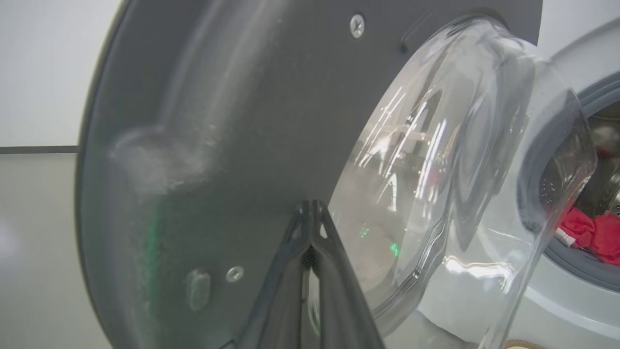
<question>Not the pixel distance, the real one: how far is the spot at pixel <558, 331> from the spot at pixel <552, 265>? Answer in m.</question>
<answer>0.131 metres</answer>
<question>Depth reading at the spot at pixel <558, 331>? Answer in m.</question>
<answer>0.399 metres</answer>
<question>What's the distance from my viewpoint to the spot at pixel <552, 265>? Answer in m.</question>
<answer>0.388 metres</answer>
